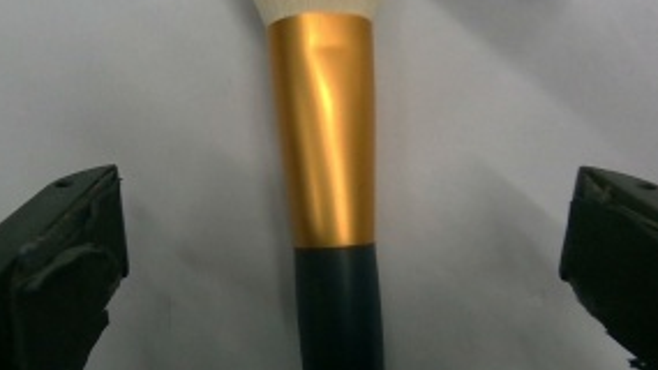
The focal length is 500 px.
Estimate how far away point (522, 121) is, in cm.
11.4
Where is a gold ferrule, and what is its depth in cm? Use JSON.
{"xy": [322, 42], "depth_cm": 10.0}
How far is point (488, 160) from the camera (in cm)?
11.4
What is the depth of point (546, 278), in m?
0.11
